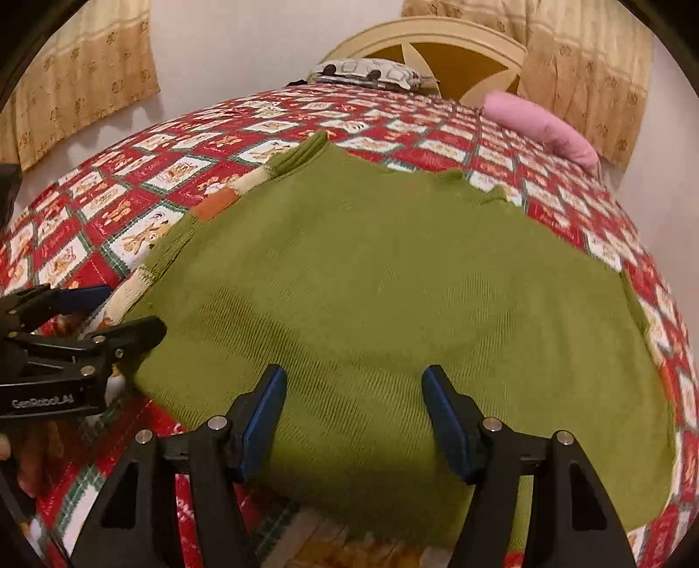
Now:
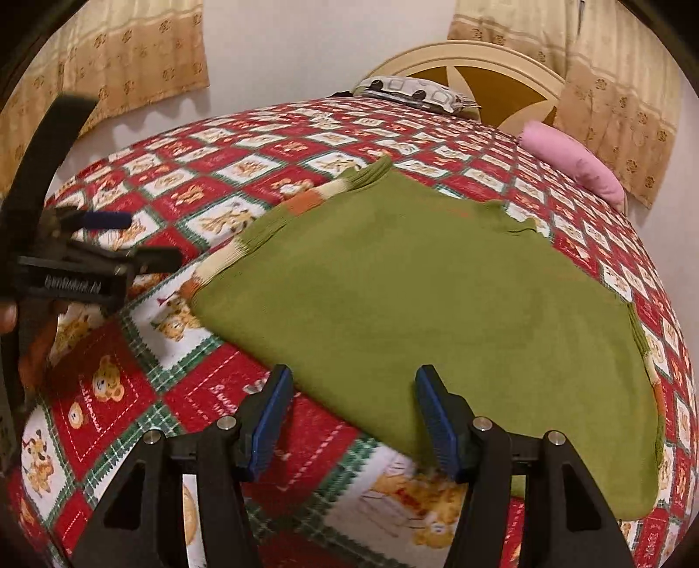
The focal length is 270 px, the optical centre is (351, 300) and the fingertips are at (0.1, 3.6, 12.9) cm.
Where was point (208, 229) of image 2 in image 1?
[128, 249]
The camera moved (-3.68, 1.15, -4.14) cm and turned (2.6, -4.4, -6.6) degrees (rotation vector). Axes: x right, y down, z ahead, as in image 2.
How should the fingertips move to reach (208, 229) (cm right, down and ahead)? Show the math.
In image 1: (128, 249)
Lens distortion: too large to triangulate
Depth ≈ 23.5 cm
Right of the camera ≈ -14.3 cm
Down from the camera ≈ -7.1 cm
From the fingertips = (right, down, depth) − fingertips = (-14.3, -7.1, 23.5) − (0.1, 3.6, 12.9) = (-14.4, -10.7, 10.6) cm
Would closing now pinch that exact spot? no
